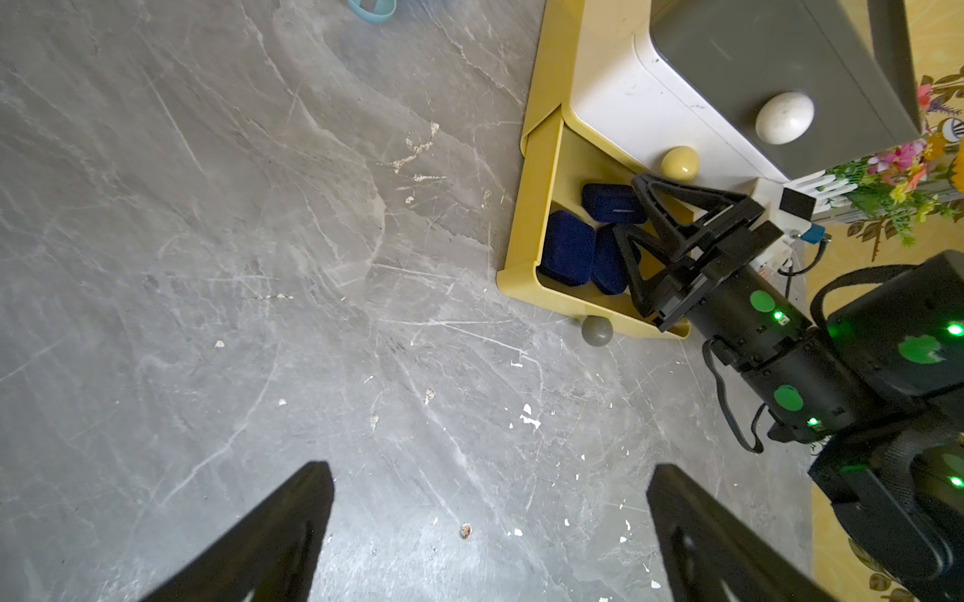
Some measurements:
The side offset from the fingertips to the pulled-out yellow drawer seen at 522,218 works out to 33 millimetres right.
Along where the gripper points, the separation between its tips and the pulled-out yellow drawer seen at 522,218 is 233 millimetres.
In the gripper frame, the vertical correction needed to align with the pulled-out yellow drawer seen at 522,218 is 7 millimetres up.
